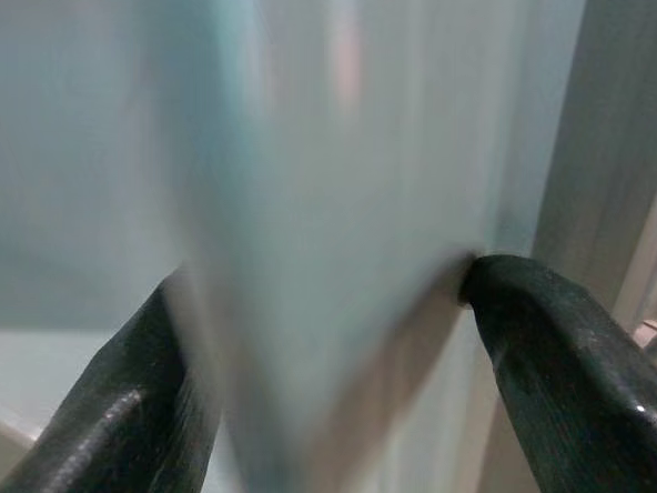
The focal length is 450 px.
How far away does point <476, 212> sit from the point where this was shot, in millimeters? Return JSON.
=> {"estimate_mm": 92}
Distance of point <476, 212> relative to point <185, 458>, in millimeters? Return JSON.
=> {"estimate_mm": 70}
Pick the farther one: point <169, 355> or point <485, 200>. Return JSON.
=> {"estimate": "point <485, 200>"}
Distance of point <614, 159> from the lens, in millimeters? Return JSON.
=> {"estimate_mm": 91}
